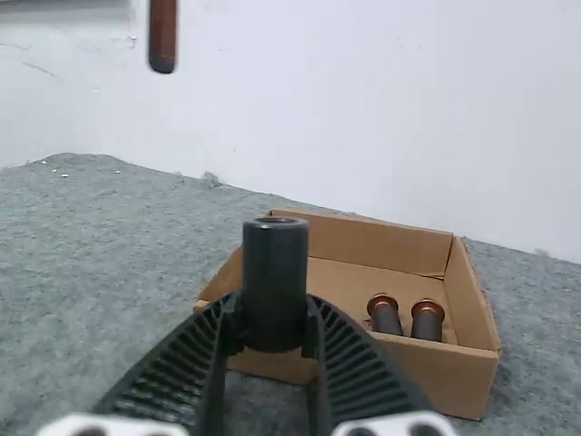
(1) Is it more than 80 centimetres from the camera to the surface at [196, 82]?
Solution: No
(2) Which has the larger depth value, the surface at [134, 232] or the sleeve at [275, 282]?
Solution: The surface at [134, 232]
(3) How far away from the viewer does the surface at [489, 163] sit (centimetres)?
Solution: ~41.5 centimetres
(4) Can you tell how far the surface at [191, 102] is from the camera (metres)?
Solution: ~0.537 metres
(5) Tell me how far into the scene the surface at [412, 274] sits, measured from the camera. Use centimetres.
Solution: ~34.8 centimetres
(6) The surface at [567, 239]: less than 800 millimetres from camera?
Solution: Yes
